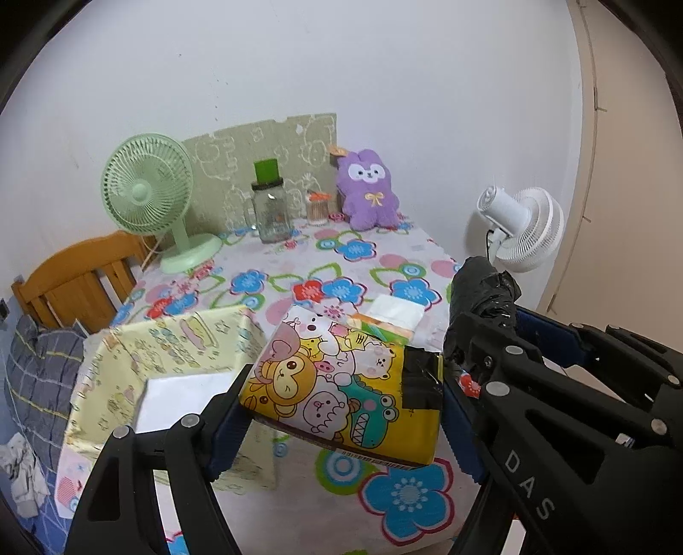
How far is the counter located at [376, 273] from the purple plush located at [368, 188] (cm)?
24.4
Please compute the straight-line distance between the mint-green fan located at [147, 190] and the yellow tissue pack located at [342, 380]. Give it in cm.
50.5
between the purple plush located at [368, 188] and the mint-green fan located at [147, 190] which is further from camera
purple plush
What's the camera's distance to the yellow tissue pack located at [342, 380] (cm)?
9.4
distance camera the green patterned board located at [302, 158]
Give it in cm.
60.8
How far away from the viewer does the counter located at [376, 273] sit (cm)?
45.4
